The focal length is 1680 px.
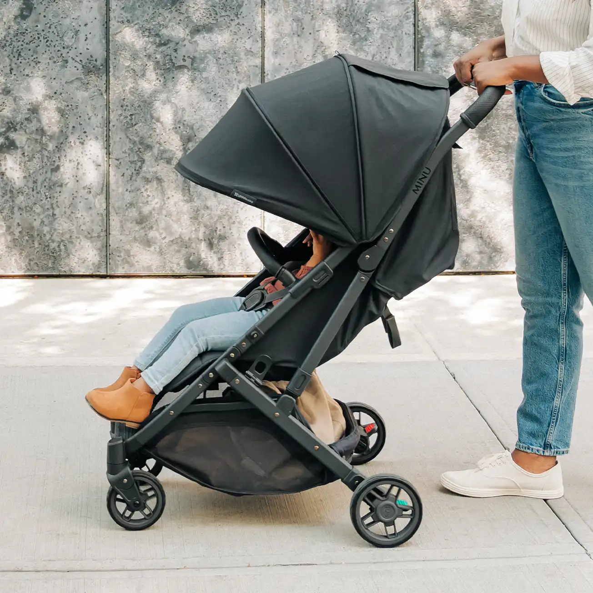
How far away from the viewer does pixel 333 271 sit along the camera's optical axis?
5.30 m

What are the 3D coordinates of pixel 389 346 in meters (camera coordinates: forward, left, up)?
(9.17, -0.50, -0.27)

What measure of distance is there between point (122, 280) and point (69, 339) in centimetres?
244

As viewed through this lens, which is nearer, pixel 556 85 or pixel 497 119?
pixel 556 85

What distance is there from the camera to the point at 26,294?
11.0 metres

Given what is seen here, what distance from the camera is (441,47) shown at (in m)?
11.8

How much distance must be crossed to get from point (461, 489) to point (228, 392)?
993mm

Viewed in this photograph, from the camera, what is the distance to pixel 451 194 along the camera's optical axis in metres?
5.39

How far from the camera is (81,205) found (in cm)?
1172

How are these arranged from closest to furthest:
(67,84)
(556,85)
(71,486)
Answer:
(556,85), (71,486), (67,84)

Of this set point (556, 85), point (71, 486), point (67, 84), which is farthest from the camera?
point (67, 84)

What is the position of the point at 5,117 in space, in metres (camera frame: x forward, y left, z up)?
(11.52, 1.99, 1.23)

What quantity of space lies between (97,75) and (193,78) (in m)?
0.65

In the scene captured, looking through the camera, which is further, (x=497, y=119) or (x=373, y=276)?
(x=497, y=119)

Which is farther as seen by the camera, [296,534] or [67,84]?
[67,84]

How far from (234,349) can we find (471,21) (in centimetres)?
700

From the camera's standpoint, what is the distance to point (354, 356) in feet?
29.1

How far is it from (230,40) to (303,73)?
248 inches

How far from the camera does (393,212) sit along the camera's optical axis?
17.0 feet

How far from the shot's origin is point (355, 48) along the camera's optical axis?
11.7 m

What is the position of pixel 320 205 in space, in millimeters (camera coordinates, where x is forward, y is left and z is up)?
(5054, -73, 273)

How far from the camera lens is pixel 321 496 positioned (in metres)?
6.00

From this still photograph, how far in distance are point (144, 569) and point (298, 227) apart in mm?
7048
